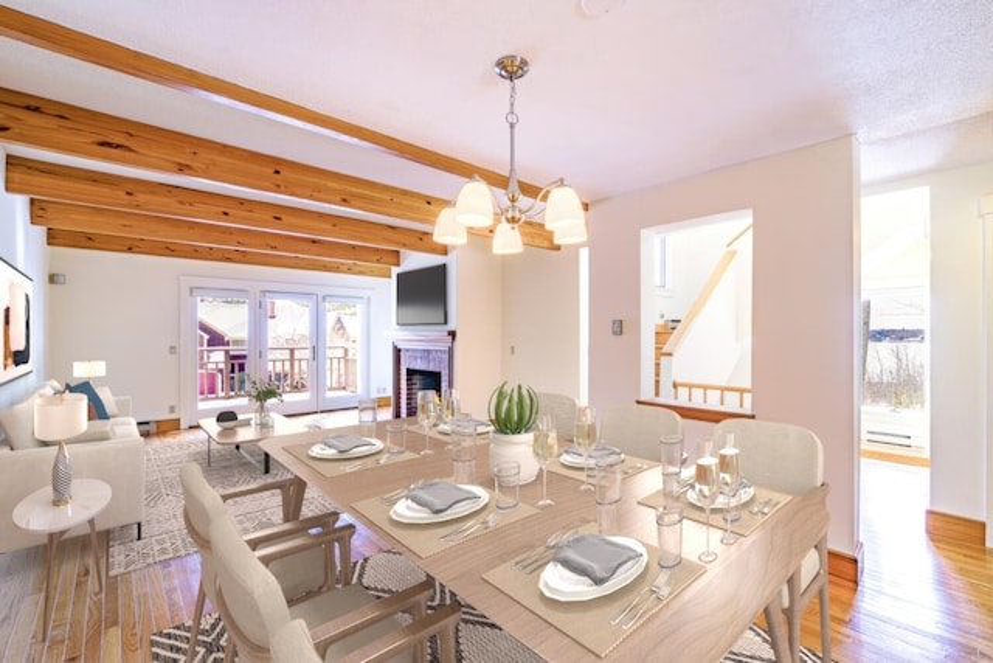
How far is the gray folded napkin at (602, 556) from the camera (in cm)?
96.5
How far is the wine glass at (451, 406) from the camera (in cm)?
216.2
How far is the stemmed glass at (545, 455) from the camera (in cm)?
137.7
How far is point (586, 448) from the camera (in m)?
1.48
